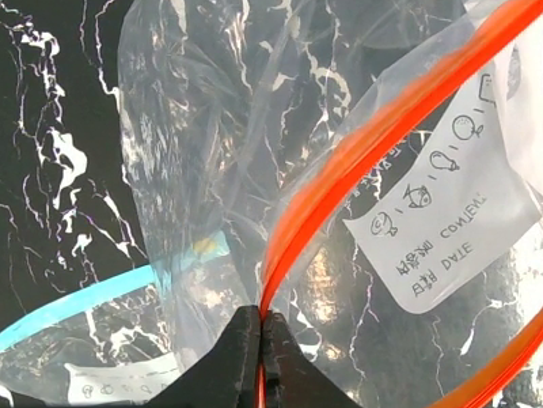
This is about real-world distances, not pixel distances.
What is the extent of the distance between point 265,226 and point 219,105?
85 mm

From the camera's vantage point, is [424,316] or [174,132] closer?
[424,316]

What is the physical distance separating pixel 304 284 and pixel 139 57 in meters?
0.185

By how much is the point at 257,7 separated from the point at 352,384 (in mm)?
249

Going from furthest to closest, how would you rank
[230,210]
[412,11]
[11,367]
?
1. [11,367]
2. [230,210]
3. [412,11]

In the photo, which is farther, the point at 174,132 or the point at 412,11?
the point at 174,132

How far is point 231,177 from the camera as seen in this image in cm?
35.8

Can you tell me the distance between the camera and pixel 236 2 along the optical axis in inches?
13.19

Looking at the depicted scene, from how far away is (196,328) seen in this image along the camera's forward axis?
37.6 centimetres

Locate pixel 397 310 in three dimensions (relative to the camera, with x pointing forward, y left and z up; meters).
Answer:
(0.331, -0.080, -0.068)

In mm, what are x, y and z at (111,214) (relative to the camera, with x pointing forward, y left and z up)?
(382, 115, -8)

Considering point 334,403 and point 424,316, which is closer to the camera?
point 334,403

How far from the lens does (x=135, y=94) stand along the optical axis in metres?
0.363

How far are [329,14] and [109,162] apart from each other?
0.178 metres

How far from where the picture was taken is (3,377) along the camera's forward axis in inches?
15.95

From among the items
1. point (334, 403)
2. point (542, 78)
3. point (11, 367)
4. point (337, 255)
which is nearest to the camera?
point (334, 403)

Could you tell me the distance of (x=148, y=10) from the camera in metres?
0.351

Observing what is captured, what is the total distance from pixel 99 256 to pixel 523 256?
0.287 metres

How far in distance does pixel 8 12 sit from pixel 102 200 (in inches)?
5.72

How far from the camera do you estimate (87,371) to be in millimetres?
373

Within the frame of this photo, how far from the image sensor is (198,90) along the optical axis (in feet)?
1.161

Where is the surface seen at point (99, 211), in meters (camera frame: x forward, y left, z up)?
(0.385, 0.125, -0.006)

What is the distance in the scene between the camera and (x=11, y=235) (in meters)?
0.411
